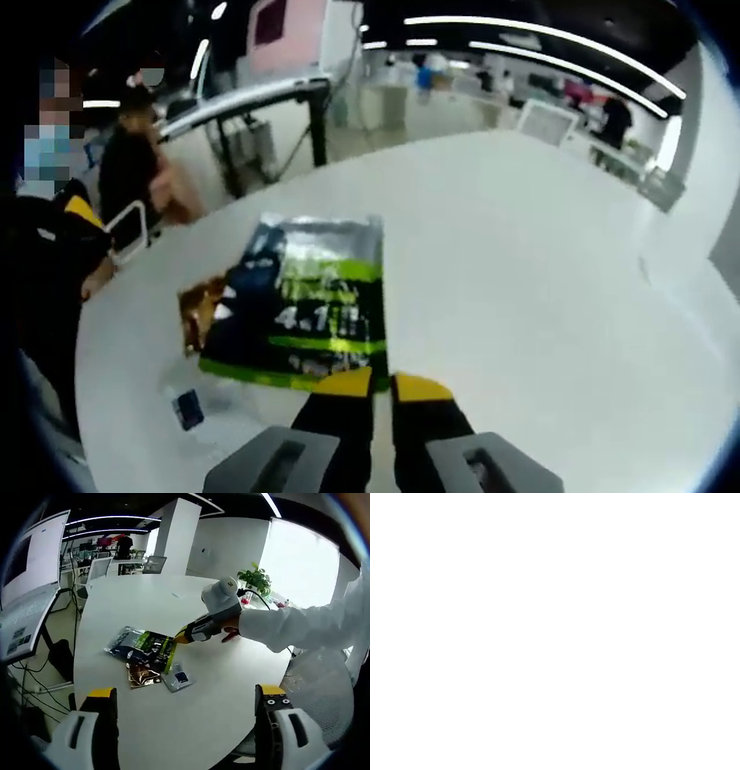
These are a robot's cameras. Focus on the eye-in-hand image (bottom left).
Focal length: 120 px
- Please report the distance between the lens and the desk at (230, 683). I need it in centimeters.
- 24.1cm
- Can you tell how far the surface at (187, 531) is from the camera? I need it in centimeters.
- 224.2cm
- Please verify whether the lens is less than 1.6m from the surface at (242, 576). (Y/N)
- Y
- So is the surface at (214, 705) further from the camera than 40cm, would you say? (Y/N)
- N
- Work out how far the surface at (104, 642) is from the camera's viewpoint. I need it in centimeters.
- 25.9cm
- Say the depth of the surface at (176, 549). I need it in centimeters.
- 245.3cm
